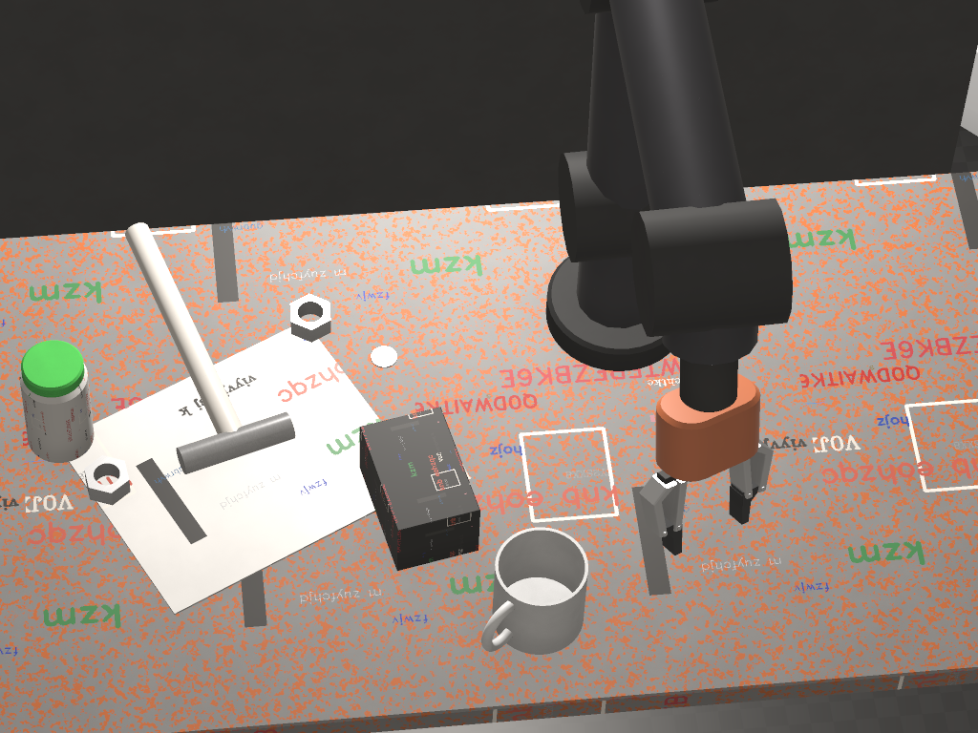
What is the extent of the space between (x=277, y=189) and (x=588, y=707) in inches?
38.24

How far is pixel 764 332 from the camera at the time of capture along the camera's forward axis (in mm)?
3426

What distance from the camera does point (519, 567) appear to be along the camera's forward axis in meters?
3.224

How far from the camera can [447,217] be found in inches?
137.75

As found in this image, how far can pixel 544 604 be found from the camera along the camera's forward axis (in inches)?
123.41

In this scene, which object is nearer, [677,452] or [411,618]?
[677,452]

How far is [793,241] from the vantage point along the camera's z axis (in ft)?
11.460

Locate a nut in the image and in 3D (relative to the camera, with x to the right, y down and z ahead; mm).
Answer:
[308,327], at (-174, -37, 3384)

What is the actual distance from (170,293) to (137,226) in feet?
0.295

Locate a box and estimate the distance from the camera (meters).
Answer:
(419,489), 3.220 meters

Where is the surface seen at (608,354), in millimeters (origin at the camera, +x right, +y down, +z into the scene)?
(115, -11, 3367)

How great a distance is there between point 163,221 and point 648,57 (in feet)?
3.772

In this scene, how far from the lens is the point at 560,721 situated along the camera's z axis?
152.83 inches

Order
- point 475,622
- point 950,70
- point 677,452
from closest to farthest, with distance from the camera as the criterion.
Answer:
point 677,452 → point 475,622 → point 950,70

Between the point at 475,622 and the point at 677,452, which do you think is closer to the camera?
the point at 677,452

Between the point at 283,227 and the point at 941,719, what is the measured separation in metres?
0.976

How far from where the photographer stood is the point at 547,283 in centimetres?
345.3

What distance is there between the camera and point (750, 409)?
2.948m

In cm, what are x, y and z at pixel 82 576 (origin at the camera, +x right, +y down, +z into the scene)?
(-37.5, 19.4, 323.6)
